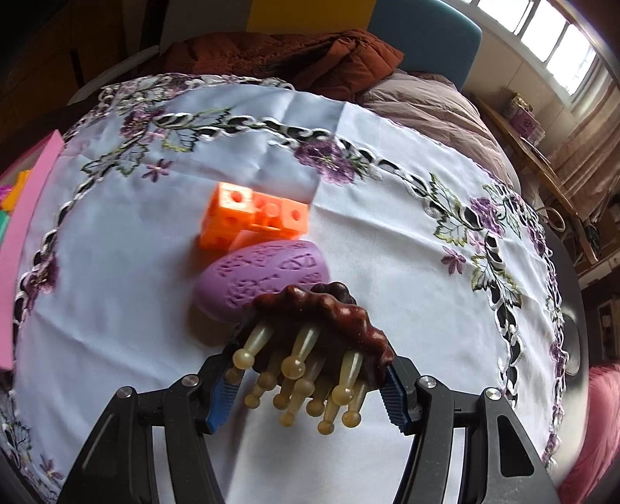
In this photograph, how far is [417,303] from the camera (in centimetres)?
15.8

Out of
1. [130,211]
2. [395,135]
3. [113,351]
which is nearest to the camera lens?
[113,351]

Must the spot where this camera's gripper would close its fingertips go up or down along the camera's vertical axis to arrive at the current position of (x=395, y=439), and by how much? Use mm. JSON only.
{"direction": "down", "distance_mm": 67}

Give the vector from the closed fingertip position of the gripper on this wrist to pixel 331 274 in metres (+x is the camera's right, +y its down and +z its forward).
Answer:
(0.014, -0.034, 0.024)

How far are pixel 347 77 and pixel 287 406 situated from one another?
53.4cm

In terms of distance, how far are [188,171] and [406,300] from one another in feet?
0.636

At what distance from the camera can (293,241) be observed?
135 millimetres

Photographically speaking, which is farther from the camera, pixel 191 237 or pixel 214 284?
pixel 191 237

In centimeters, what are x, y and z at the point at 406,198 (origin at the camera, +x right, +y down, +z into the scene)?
(9.1, -6.8, 20.1)

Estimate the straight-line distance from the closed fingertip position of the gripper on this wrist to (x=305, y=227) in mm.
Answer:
66

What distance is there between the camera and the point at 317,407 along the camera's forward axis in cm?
8.7

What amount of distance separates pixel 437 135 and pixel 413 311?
1.189 feet

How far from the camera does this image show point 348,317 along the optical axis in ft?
0.257

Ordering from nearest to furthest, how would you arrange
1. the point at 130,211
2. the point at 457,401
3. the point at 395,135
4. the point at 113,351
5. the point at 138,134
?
the point at 457,401 < the point at 113,351 < the point at 130,211 < the point at 138,134 < the point at 395,135

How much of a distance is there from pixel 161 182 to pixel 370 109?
398 millimetres

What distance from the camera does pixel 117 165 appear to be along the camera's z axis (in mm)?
150

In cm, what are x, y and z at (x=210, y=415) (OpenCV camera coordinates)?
(-3.2, 4.7, 6.3)

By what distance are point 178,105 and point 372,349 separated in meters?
0.315

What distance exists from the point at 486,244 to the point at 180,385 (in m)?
0.285

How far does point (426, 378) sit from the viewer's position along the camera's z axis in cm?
7.5

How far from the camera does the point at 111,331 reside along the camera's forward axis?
0.104m

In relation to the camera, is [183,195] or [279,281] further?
[183,195]

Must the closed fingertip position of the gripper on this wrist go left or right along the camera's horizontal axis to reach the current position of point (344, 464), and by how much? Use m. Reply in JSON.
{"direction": "right", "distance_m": 0.020}

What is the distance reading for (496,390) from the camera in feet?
0.200

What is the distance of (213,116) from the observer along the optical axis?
0.650 feet

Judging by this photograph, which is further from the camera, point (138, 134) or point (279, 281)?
point (138, 134)

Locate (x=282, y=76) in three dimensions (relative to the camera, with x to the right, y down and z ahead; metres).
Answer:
(-0.055, -0.414, 0.379)
